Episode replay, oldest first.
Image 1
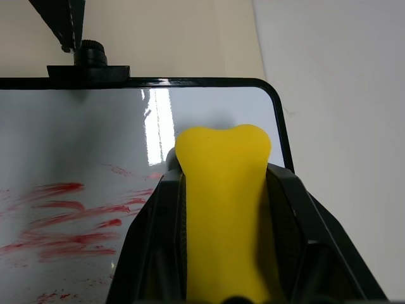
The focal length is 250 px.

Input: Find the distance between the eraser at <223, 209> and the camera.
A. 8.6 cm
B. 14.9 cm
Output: A
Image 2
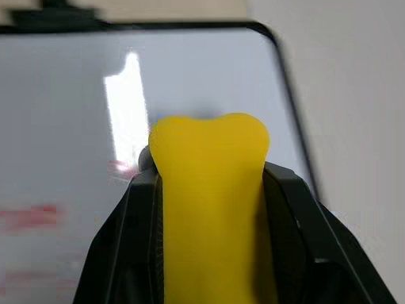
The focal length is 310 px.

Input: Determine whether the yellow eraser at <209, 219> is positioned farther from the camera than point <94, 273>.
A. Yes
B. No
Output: A
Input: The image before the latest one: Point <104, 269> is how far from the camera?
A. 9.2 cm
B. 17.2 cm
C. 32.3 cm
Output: A
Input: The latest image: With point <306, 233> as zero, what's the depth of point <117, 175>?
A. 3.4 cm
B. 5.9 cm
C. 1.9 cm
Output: A
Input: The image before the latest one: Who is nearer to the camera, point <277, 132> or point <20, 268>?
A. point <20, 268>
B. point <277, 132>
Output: A
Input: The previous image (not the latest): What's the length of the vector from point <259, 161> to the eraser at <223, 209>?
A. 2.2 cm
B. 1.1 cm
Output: A
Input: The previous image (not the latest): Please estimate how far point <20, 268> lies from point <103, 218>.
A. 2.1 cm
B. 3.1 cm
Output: B
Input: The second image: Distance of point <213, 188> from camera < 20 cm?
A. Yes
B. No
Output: A
